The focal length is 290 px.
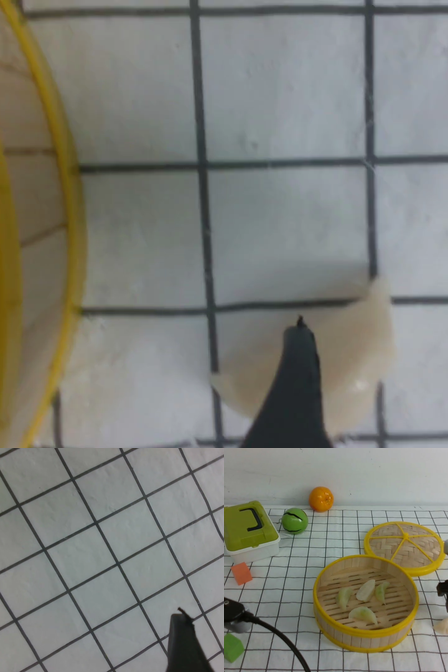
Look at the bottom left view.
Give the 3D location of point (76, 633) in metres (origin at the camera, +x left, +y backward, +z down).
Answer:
(0.030, -0.240, 0.062)

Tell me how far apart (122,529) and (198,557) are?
0.239 feet

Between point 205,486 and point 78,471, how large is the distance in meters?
0.11

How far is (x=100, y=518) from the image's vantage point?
24.2 centimetres

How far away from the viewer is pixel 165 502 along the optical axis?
0.821 ft

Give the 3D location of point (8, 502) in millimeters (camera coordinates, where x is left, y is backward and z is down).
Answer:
(82, -231, -45)

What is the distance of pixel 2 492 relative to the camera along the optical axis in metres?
0.23

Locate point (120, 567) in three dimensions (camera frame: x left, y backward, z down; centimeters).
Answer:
(-0.7, -24.5, 0.6)

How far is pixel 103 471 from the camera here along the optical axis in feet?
0.79

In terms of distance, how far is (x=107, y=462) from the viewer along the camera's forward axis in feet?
0.80

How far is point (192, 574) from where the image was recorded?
10.01 inches

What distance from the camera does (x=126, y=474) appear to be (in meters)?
0.24

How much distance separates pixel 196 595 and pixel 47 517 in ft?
0.48

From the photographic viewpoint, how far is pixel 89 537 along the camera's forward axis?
0.24 metres

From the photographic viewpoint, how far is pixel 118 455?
0.24 metres

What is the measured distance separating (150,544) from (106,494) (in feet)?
0.19

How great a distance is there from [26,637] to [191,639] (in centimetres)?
17.7

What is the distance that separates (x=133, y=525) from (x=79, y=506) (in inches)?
1.89
